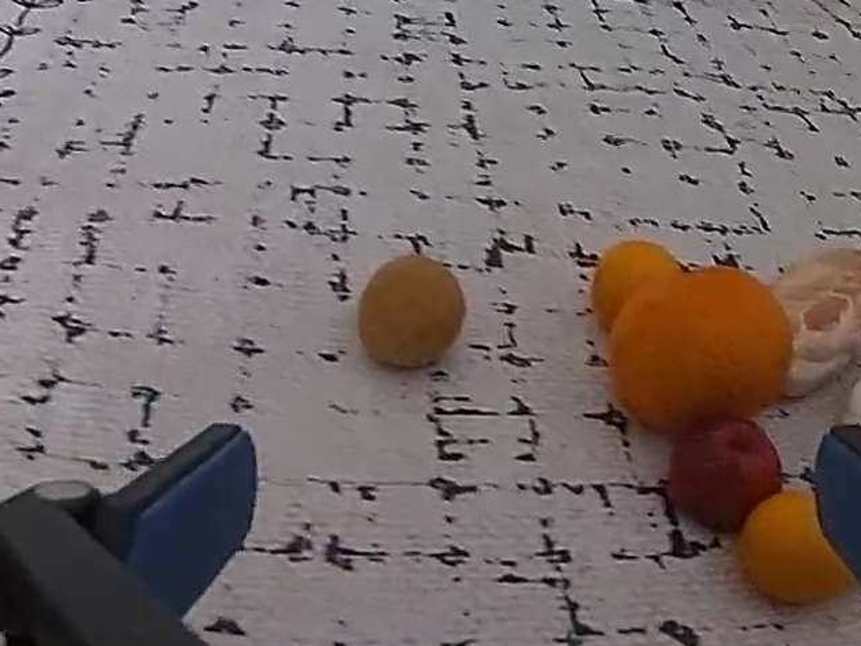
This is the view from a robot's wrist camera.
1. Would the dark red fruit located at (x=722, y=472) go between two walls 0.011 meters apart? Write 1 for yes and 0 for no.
0
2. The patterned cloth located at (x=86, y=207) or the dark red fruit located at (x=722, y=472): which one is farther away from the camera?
patterned cloth
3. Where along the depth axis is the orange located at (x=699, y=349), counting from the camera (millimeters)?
221
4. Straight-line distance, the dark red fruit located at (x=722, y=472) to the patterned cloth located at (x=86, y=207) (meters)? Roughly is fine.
0.18
